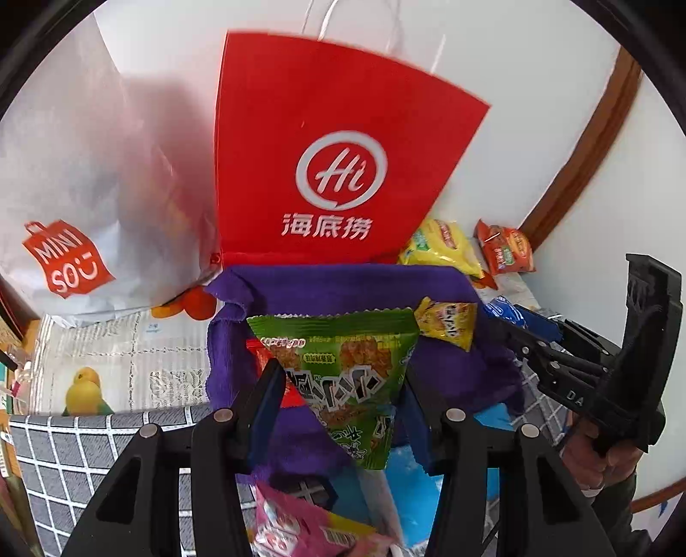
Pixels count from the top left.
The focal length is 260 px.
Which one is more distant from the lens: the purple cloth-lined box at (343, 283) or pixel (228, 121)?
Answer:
The purple cloth-lined box at (343, 283).
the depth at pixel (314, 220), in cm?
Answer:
25.9 centimetres.
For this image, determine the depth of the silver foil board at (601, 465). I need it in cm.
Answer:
Not in this picture.
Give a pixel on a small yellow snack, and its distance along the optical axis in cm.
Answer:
(450, 321), 29.4 centimetres
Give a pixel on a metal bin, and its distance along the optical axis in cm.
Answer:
Can't see any metal bin.
